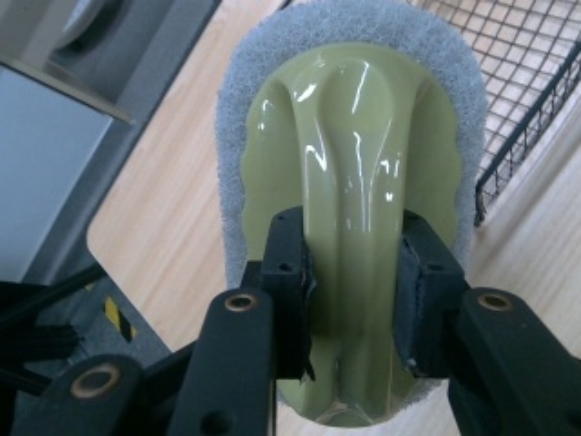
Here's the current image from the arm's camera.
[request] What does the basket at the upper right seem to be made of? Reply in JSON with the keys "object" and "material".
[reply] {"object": "basket", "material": "metal wire"}
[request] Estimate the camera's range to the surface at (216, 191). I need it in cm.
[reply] The surface at (216, 191) sits 38.3 centimeters from the camera.
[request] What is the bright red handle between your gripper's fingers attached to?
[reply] The handle is green, not red; it's attached to a grey scouring pad.
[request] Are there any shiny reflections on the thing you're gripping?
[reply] Yes, bright glossy highlights.
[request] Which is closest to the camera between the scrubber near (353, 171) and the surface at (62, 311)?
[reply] Of the scrubber near (353, 171) and the surface at (62, 311), the one in front from the camera's view is the scrubber near (353, 171).
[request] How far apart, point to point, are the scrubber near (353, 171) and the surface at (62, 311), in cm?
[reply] Measured in 3D, the distance from the scrubber near (353, 171) to the surface at (62, 311) is 170.6 centimeters.
